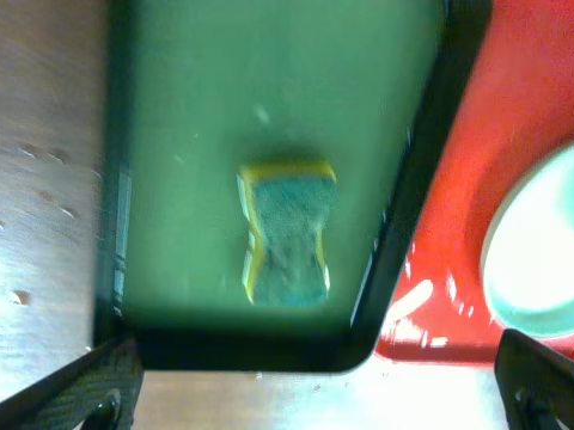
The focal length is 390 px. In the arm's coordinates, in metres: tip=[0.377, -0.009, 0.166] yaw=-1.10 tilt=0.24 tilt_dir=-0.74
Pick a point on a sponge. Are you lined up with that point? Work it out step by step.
Sponge: pixel (287, 190)
Where the gripper would land: (265, 184)
Offset right in the image ≈ 0.012 m
Offset up in the image ≈ -0.004 m
Image right, in the arm's axes = (cos(yaw), sin(yaw)) = (cos(-1.10), sin(-1.10)) = (0.454, -0.891)
Image up, in the arm's axes = (-sin(yaw), cos(yaw)) = (0.891, 0.454)
Move = offset right × image right + offset up × image up = 0.012 × (0.454, -0.891) + (-0.004) × (0.891, 0.454) = (0.002, -0.013) m
Target = tip + move = (0.377, -0.009) + (0.002, -0.013) = (0.379, -0.022) m
Length of the move = √(0.002² + (-0.013)²) = 0.013 m
Lined up (within 0.02 m)? 0.013 < 0.02, so yes
